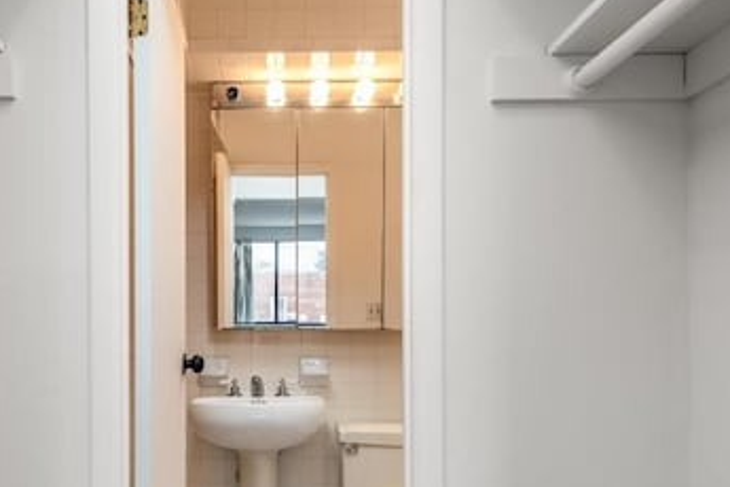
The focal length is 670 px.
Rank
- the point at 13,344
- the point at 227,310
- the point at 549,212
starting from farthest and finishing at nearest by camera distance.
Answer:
the point at 227,310
the point at 549,212
the point at 13,344

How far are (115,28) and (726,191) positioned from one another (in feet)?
3.82

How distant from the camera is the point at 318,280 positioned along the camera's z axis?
2.58m

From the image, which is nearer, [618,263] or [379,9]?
[618,263]

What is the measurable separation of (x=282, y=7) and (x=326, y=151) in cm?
54

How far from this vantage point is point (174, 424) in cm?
157

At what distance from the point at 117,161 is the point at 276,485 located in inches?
62.1

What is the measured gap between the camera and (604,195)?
1.43 meters

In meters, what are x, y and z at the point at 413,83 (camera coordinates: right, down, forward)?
(0.08, -0.31, 1.39)

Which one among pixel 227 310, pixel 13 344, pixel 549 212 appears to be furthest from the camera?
pixel 227 310

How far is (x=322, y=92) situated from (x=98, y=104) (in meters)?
1.47

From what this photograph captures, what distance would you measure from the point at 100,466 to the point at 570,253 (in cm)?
100

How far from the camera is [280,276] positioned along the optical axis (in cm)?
256

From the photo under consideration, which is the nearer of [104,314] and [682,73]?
[104,314]

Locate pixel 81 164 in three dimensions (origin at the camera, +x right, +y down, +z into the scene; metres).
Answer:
(-0.55, -0.16, 1.26)

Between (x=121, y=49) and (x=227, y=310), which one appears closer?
(x=121, y=49)

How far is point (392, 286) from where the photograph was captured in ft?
8.52

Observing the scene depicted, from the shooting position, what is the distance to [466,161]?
4.56 feet

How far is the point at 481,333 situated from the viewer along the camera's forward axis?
4.44 feet

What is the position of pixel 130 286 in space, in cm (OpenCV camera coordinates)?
(-50, 9, 137)

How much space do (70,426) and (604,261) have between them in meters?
1.09

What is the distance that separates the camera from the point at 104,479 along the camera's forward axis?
3.88 ft

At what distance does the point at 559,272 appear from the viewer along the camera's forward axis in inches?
55.1
